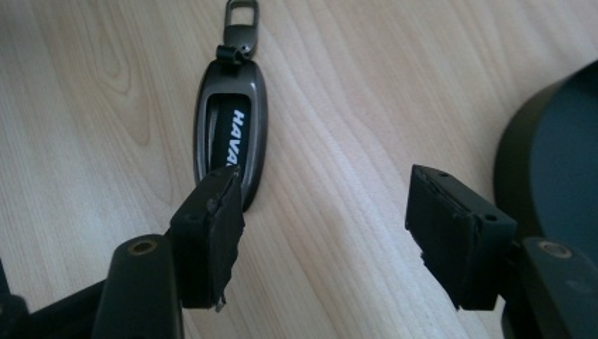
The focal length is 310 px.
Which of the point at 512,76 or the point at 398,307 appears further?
the point at 512,76

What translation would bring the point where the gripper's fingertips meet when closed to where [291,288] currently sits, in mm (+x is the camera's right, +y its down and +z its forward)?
(-13, 58, 57)

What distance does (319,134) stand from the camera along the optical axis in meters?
0.184

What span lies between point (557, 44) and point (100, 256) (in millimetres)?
307

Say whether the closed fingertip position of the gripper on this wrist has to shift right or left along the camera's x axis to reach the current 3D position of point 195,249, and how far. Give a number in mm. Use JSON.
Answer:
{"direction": "left", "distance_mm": 31}

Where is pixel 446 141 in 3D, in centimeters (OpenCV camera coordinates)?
(8.9, -1.7, 18.3)

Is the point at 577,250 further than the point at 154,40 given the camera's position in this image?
No

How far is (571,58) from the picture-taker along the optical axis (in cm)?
19.2

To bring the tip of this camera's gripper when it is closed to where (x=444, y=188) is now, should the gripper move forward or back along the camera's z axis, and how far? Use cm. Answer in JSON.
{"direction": "back", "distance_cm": 2.8}

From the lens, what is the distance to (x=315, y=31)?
0.196m

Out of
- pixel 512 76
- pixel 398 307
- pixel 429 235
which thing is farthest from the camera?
pixel 512 76

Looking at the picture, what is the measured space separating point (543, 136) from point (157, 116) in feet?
0.768

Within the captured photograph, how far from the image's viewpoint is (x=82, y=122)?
187 mm

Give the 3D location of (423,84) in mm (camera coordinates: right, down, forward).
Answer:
(78, -53, 189)

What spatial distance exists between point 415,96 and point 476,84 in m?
0.039

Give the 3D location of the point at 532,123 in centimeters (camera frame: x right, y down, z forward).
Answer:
(12.3, -2.4, 15.9)

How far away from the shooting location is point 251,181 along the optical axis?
0.167 metres

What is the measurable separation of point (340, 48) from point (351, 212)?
0.338 ft

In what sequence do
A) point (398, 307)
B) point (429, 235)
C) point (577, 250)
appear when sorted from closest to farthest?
point (577, 250) → point (429, 235) → point (398, 307)

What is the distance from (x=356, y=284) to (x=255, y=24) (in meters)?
0.168

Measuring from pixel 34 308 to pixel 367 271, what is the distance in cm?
18.6

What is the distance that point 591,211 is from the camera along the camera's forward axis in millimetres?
175

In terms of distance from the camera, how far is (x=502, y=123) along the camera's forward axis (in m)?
0.185

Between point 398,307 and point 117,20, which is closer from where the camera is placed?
point 398,307

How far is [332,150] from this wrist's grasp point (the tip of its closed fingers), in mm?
74

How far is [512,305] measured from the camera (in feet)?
0.219

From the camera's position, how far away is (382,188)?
178 millimetres
